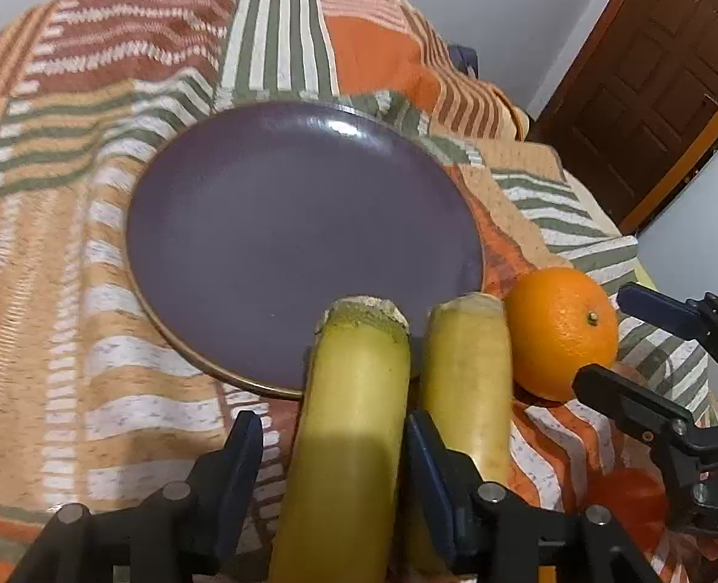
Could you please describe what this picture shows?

Black gripper jaws reach towards produce and a dark round plate on a colourful patterned cloth, with a wooden door in the background.

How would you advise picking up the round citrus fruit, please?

Gently, around its sides.

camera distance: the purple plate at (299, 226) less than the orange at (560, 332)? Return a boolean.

False

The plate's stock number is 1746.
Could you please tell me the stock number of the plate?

The plate's stock number is 1746.

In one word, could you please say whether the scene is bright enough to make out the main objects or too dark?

Bright

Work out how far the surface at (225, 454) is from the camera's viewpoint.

8.6 cm.

